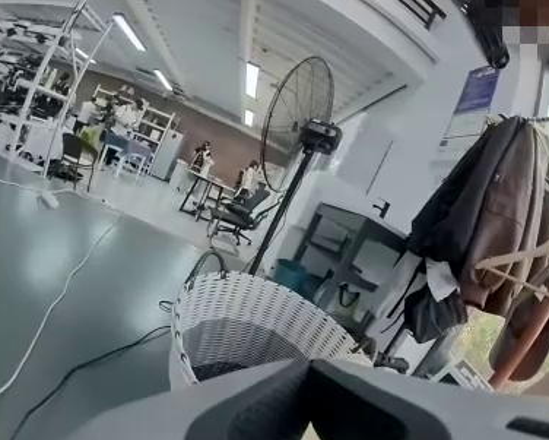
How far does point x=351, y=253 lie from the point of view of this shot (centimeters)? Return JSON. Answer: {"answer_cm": 103.4}
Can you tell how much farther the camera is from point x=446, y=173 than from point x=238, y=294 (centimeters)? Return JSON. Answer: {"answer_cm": 53.2}
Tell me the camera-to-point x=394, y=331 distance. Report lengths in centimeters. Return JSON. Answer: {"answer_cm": 88.4}
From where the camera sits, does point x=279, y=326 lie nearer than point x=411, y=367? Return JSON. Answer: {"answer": true}
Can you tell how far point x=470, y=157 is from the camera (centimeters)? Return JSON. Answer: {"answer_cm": 61.3}
